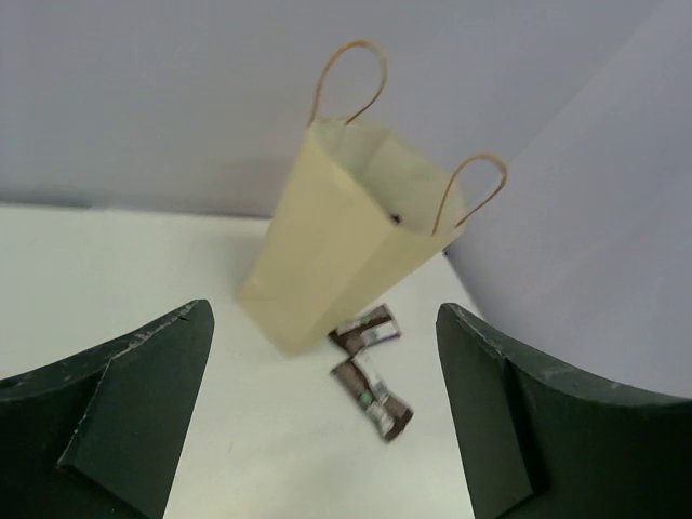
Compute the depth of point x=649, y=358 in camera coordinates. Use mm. In camera coordinates, point x=649, y=358 has a depth of 668 mm.
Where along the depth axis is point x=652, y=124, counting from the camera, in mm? Seen from the camera, point x=652, y=124 lies at a depth of 661 mm.
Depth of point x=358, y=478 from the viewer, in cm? The estimated depth of point x=358, y=478 from the camera is 52.6 cm.
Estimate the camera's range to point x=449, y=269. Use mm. The z-distance from the camera to point x=449, y=269 is 904 mm.
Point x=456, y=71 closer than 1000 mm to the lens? yes
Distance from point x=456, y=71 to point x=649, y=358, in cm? The distance of point x=649, y=358 from point x=456, y=71 is about 54.3 cm.
